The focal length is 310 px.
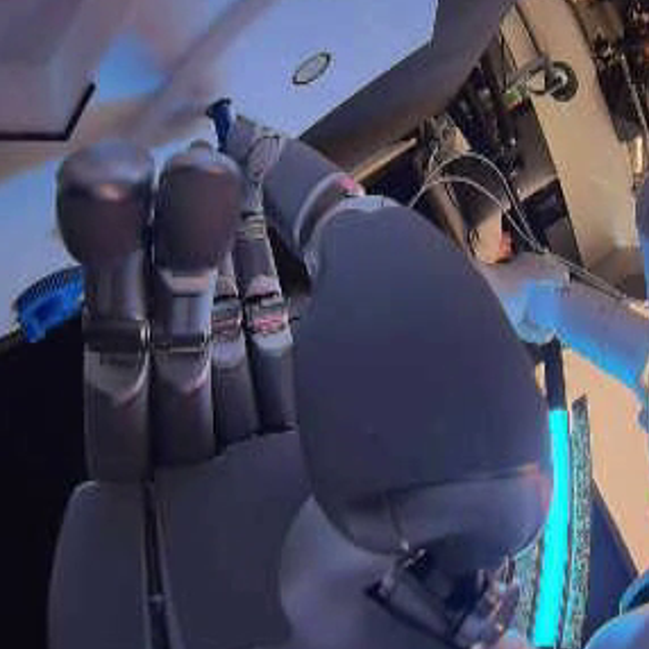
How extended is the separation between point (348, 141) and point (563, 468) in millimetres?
647

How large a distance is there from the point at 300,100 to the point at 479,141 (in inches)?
21.56

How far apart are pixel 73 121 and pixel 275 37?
7.9 centimetres

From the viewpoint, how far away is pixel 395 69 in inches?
8.38

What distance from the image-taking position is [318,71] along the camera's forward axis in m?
0.136

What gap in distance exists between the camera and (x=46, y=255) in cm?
13.2

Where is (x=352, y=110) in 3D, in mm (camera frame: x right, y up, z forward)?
(29, 163, 260)

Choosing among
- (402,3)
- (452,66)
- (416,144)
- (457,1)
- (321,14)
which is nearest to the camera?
(321,14)

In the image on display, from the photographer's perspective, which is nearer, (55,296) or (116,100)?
(116,100)

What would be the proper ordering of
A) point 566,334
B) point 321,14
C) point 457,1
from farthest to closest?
point 566,334, point 457,1, point 321,14

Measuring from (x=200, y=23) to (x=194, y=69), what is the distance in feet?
0.060

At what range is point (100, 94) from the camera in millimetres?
68

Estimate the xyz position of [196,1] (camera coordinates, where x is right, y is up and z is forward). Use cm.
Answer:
(-3.6, 7.1, 6.0)

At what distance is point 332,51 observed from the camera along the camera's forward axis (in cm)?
13.0

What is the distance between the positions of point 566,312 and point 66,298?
629 mm

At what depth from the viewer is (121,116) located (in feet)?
0.275

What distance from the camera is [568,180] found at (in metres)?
2.078

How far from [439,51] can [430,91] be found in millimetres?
154

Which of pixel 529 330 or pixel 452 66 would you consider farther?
pixel 529 330

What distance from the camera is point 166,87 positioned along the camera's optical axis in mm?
85

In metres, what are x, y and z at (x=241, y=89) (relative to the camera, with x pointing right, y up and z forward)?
(-0.036, 0.081, 0.113)

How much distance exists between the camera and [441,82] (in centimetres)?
34.7
